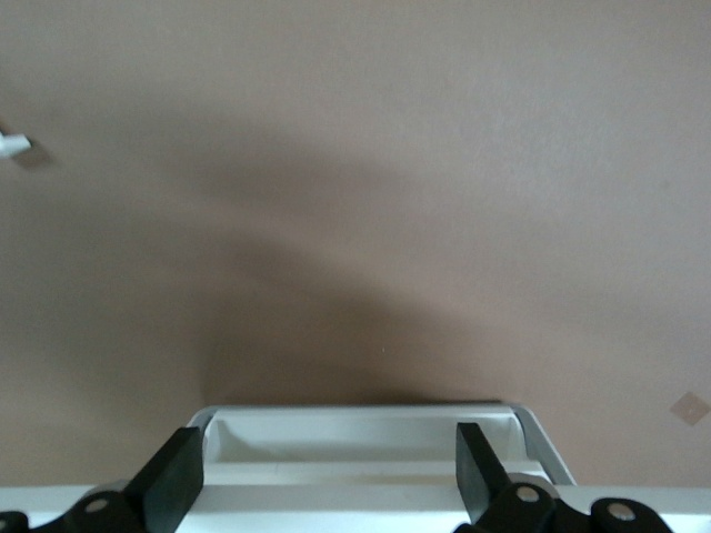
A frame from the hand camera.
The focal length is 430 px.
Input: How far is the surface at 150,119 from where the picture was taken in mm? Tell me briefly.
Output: Roughly 306 mm from the viewpoint.
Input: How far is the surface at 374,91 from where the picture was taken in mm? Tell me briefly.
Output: Roughly 299 mm from the viewpoint.
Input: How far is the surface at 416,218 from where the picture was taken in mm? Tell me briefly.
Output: Roughly 323 mm from the viewpoint.
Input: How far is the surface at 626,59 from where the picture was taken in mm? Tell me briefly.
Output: Roughly 289 mm from the viewpoint.
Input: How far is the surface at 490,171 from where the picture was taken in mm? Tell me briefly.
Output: Roughly 313 mm from the viewpoint.
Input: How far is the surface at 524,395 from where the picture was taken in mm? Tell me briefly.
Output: Roughly 364 mm from the viewpoint.
